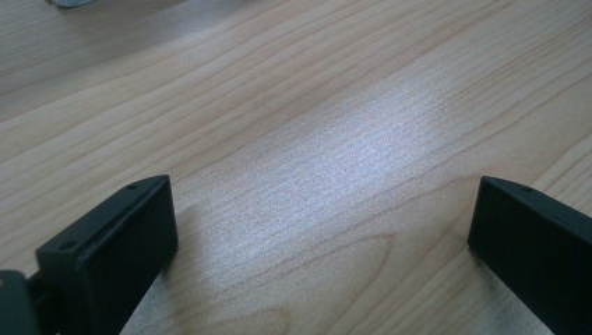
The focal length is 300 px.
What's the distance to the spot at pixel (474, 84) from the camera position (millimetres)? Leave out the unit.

127

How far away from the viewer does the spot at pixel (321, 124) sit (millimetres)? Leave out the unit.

118

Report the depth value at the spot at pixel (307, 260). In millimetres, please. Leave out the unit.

95

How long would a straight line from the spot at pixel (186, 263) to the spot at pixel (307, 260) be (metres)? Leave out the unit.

0.038

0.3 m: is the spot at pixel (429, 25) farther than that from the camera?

No.

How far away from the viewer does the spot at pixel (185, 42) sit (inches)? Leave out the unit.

5.4

